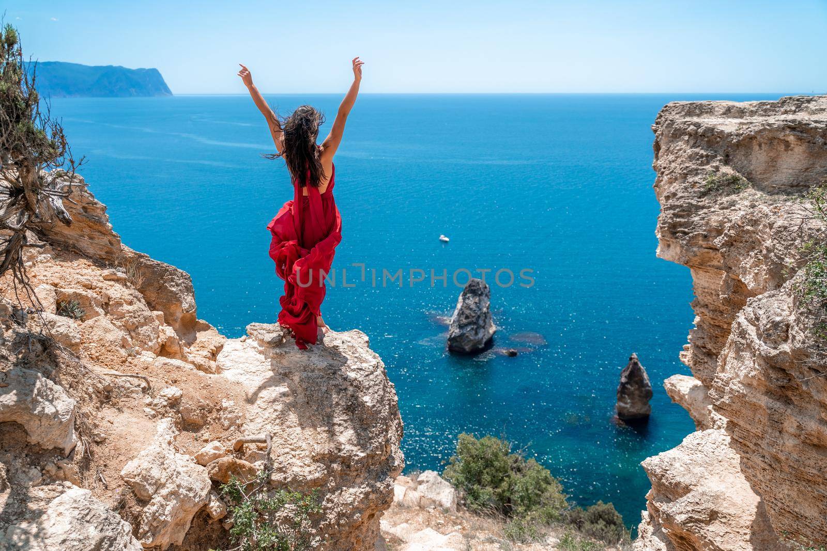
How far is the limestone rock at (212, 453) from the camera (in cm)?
624.2
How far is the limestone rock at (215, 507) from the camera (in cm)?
602.3
